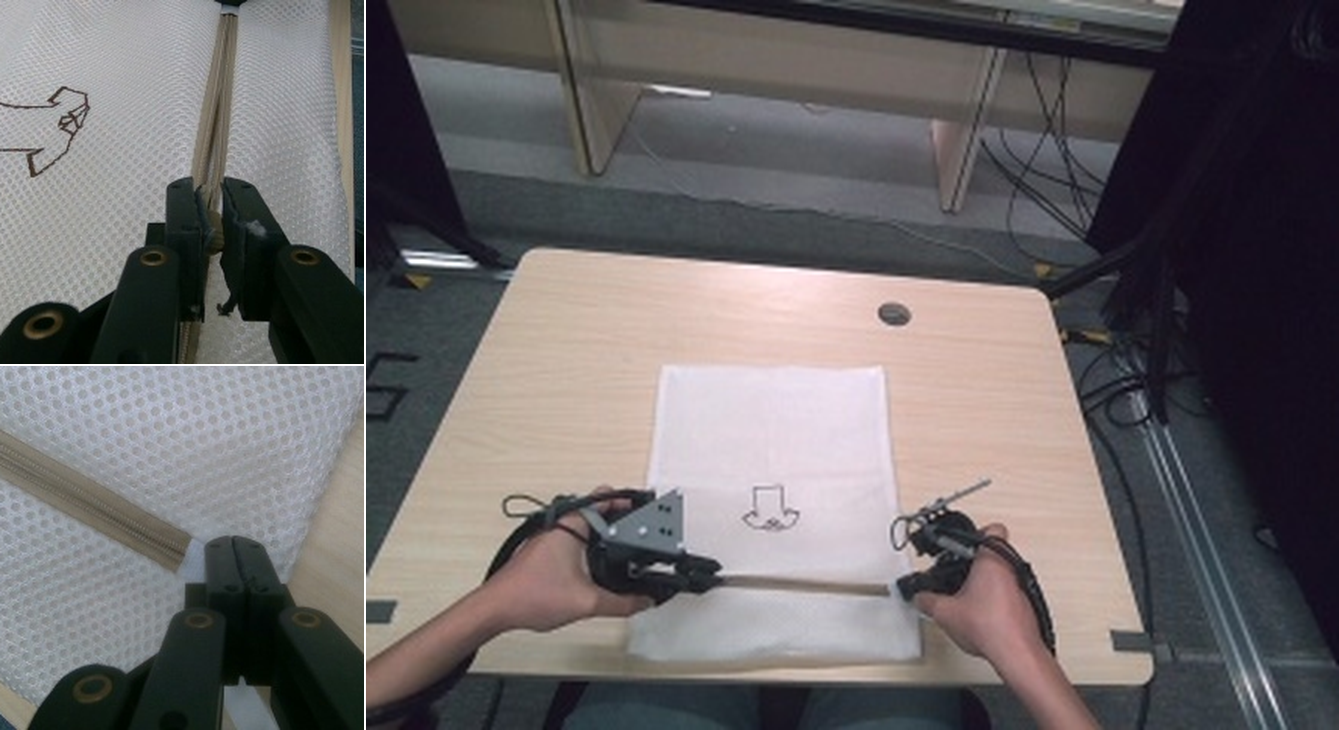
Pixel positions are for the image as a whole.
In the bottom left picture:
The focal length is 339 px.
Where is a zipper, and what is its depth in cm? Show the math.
Position in the image: (27, 474)
Edge pixels: (23, 492), (44, 453)
Size in the image = sqrt((44 - 23)^2 + (492 - 453)^2) = 44 px
Real size: about 1.6 cm
Depth = focal length * real size / size in the image = 339 * 1.6 / 44 = 12.3 cm
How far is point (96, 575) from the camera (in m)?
0.119
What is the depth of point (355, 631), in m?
0.109
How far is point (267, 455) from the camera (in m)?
0.111
